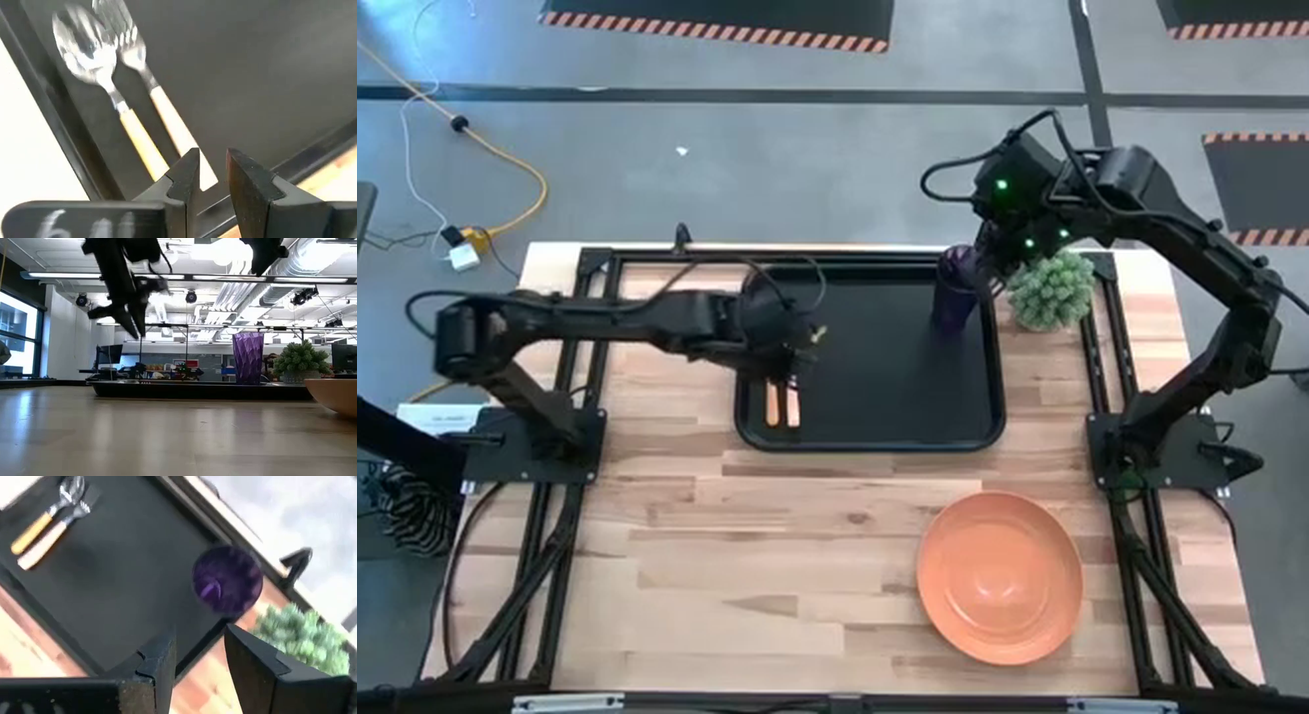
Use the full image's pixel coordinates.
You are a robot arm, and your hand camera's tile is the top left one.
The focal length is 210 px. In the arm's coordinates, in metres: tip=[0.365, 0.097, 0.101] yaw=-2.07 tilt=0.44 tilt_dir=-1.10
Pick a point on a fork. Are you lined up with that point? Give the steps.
Fork: pixel (175, 129)
Going straight down, the gripper lands at: (179, 141)
Error right in the picture: about -0.004 m
Error up in the picture: about 0.012 m
Picture right, in the arm's axes = (cos(yaw), sin(yaw)) = (cos(-2.07), sin(-2.07)) = (-0.479, -0.878)
Picture up, in the arm's axes = (-sin(yaw), cos(yaw)) = (0.878, -0.479)
Move = error right * picture right + error up * picture up = -0.004 * (-0.479, -0.878) + 0.012 * (0.878, -0.479) = (0.012, -0.002) m
Target = tip + move = (0.365, 0.097) + (0.012, -0.002) = (0.377, 0.095) m
Length of the move = sqrt(0.012^2 + (-0.002)^2) = 0.012 m
Lined up (within 0.02 m)? 0.012 < 0.02, so yes
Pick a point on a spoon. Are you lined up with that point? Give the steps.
Spoon: pixel (132, 129)
Going straight down, the gripper lands at: (179, 141)
Error right in the picture: about -0.045 m
Error up in the picture: about 0.013 m
Picture right, in the arm's axes = (cos(yaw), sin(yaw)) = (cos(-2.07), sin(-2.07)) = (-0.479, -0.878)
Picture up, in the arm's axes = (-sin(yaw), cos(yaw)) = (0.878, -0.479)
Move = error right * picture right + error up * picture up = -0.045 * (-0.479, -0.878) + 0.013 * (0.878, -0.479) = (0.033, 0.033) m
Target = tip + move = (0.365, 0.097) + (0.033, 0.033) = (0.398, 0.130) m
Length of the move = sqrt(0.033^2 + 0.033^2) = 0.047 m
Lined up (within 0.02 m)? 0.047 >= 0.02, so no
